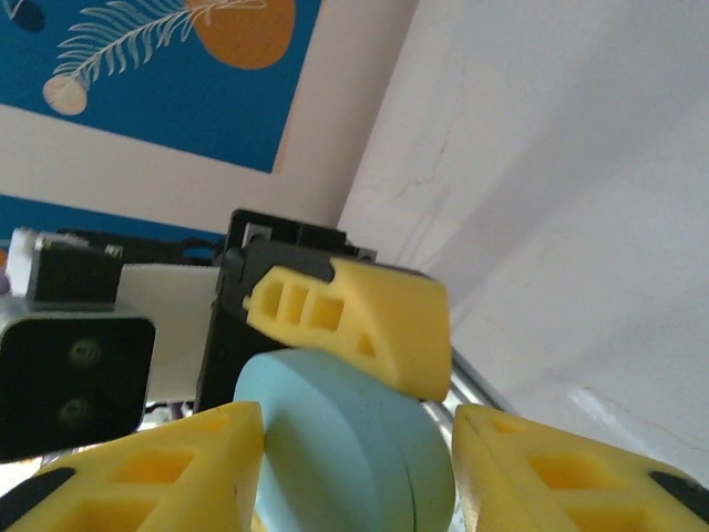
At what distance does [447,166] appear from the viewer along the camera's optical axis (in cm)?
55.2

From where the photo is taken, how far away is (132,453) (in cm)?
6.9

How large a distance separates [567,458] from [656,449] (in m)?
0.319

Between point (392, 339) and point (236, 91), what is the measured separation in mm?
665

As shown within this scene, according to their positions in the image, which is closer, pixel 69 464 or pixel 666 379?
pixel 69 464

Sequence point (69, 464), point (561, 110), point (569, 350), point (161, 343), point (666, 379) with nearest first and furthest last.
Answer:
point (69, 464)
point (161, 343)
point (666, 379)
point (569, 350)
point (561, 110)

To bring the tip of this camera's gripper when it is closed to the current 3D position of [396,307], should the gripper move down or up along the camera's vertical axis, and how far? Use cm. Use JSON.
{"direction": "up", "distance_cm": 2.4}

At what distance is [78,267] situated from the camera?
0.417ft

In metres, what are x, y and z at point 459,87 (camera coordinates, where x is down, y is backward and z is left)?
(-0.229, -0.553, -0.136)

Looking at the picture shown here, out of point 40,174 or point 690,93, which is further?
point 40,174

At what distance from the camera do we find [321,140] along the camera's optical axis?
0.757 m

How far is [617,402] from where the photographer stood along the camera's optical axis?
1.106 ft

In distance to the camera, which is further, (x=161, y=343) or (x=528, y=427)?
(x=161, y=343)

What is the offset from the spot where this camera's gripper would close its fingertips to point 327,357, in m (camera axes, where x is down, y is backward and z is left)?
(-0.013, -0.007, 0.007)

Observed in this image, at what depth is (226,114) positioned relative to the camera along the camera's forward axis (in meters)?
0.676

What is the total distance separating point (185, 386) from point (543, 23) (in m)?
0.492

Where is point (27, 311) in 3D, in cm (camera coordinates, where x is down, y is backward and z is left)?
(1.2, -11.3, 8.6)

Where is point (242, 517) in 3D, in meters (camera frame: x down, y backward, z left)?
(0.046, -0.078, 0.020)

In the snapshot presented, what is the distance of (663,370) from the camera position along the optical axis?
0.314 m

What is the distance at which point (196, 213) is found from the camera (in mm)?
725

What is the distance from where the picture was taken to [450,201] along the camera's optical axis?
53.7 centimetres

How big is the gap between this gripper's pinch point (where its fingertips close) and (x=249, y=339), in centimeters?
7.2

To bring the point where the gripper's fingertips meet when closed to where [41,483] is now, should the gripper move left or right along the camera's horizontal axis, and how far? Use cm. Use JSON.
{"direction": "left", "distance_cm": 4.4}

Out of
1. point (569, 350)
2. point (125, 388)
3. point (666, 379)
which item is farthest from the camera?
point (569, 350)

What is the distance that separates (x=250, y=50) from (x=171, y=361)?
0.617 meters

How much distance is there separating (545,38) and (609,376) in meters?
0.341

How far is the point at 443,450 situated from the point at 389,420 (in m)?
0.013
